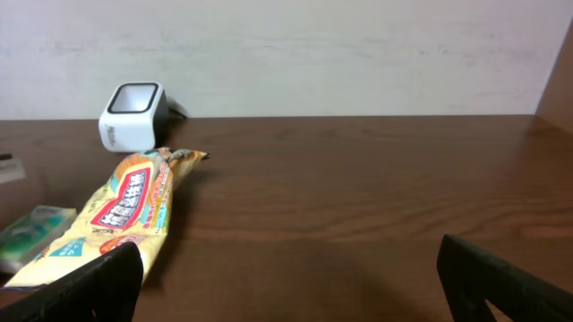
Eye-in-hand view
Q1. Determine the additional camera distance of the scanner at [132, 116] over the snack bag at [125, 210]. Report lengths in centimetres.
A1. 14.9 cm

Q2. The tissue pack at [36, 227]: less than 40 cm from camera?
A2. yes

Q3. Of the spot at pixel [444, 199] and the spot at pixel [233, 290], which lies nearer to the camera?
A3. the spot at pixel [233, 290]

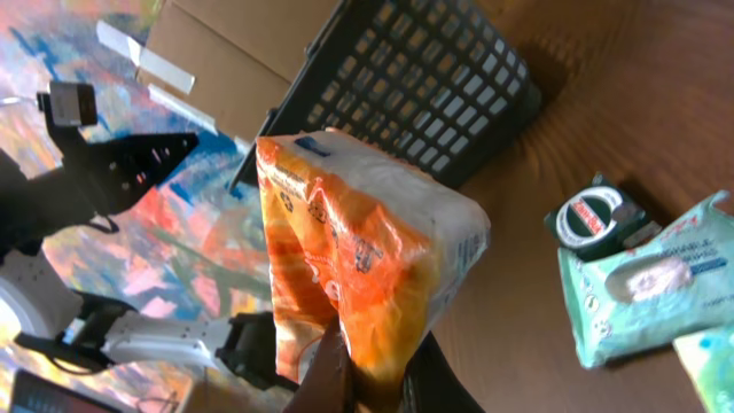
Q4. The brown cardboard panel at [242, 47]: less than 50 cm from camera?
A4. no

Q5. Of the spot at pixel [72, 52] and the spot at pixel [350, 196], which lies nearer to the camera?
A5. the spot at pixel [350, 196]

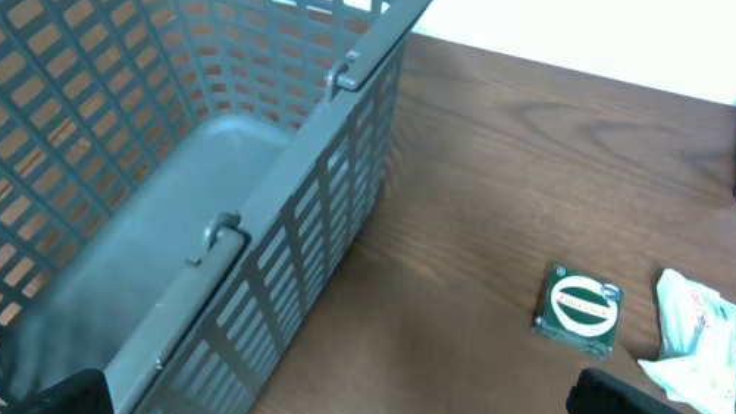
Q6. The round-label packet at [579, 311]: less than 20 cm from camera?
A6. no

Q7. Of the spot at pixel [732, 229] and the spot at pixel [40, 276], which lies nearer to the camera?
A7. the spot at pixel [40, 276]

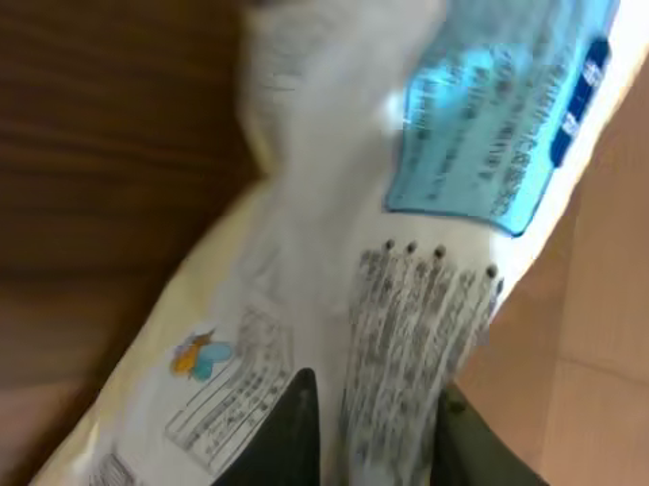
Q8. The spot at pixel [573, 261]: less than 40 cm from camera?
A8. no

